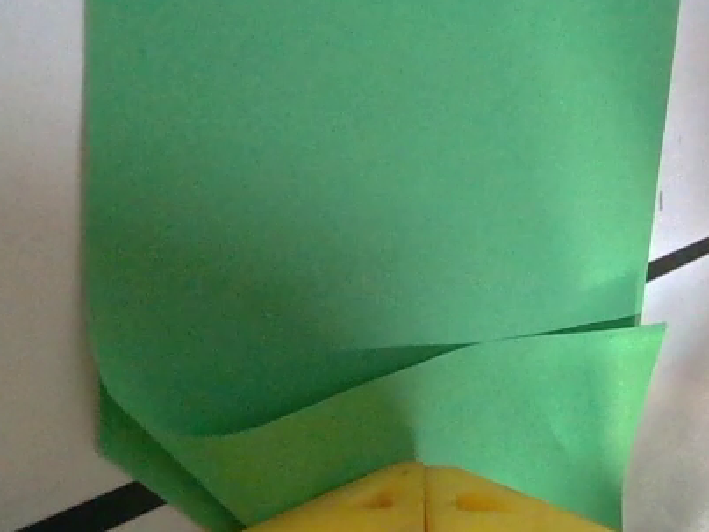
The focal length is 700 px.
Range to point (x=634, y=164)? Tell me briefly.
I'd estimate 11.9 centimetres.

What distance separates point (x=423, y=464) from point (x=634, y=164)? Tell me briefly.
Somewhere around 6.6 centimetres.

Please tell me the depth of point (x=423, y=464) as seen from the camera. Tell me briefly.
Around 9.0 centimetres.

How much farther away does point (x=599, y=136) sit than point (x=393, y=234)? Tell me briefly.
It's 2.5 centimetres farther away.

How far off is point (x=88, y=315) from whoever took this picture? Tell me briefly.
Somewhere near 6.4 centimetres.

Distance of point (x=509, y=473) from the lens? Tell me briefly.
About 10.9 centimetres from the camera.

How far is point (x=439, y=424) from me, looking through this camera? Tell me briefly.
Somewhere near 9.6 centimetres.

